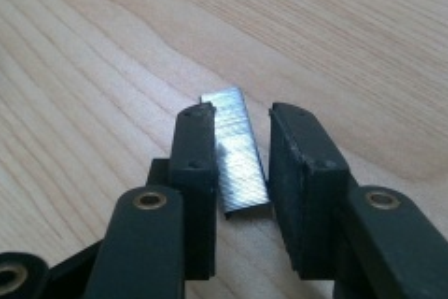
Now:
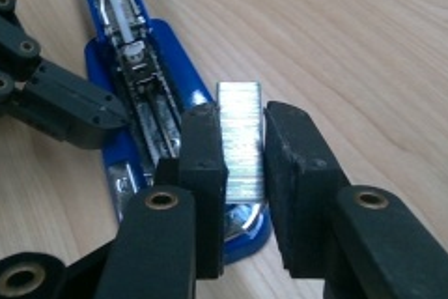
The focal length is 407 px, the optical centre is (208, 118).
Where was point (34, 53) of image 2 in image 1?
out of view
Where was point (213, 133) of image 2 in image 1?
on the gripper
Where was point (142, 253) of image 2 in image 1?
on the gripper
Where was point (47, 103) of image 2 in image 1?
out of view
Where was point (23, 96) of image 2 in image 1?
out of view
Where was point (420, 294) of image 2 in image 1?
on the gripper
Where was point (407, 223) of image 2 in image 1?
on the gripper
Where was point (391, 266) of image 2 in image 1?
on the gripper
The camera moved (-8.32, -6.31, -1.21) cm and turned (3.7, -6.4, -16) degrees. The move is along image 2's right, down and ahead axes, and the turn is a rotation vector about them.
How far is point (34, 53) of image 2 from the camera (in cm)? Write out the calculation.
In image 1: out of view, so can't triangulate
Estimated depth: about 18.6 cm
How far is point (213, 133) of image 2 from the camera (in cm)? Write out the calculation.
In image 1: it moves with the camera, so can't triangulate
Estimated depth: about 8.5 cm
